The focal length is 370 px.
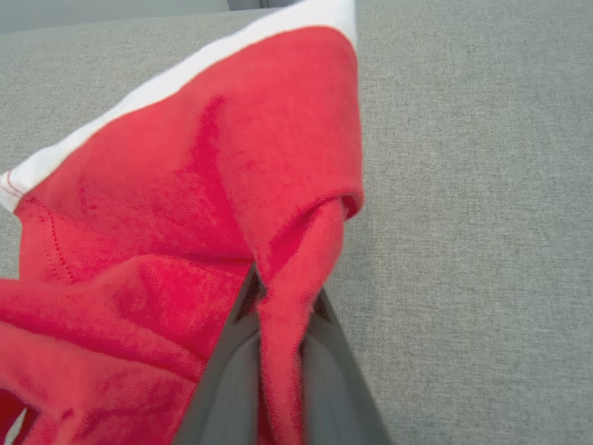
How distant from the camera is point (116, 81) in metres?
0.26

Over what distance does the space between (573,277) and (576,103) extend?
0.11 m

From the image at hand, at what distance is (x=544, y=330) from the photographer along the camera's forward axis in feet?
0.54

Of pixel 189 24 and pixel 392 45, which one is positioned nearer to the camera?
pixel 392 45

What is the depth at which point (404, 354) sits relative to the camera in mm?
164

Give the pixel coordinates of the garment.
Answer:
[163, 223]

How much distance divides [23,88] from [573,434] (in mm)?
395

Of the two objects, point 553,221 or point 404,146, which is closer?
point 553,221

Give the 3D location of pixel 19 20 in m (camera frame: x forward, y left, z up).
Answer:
(0.607, 0.486, 0.358)

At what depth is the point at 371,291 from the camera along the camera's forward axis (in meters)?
0.18

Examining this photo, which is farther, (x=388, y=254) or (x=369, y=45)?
(x=369, y=45)

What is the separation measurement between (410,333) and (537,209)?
3.61 inches

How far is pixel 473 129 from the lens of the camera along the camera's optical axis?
0.21 meters

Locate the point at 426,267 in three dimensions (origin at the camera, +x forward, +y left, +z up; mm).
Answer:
(180, -62, -22)

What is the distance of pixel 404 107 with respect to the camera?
0.23 meters

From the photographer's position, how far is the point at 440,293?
174 mm

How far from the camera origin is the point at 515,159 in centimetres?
20.4

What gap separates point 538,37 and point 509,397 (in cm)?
22.4
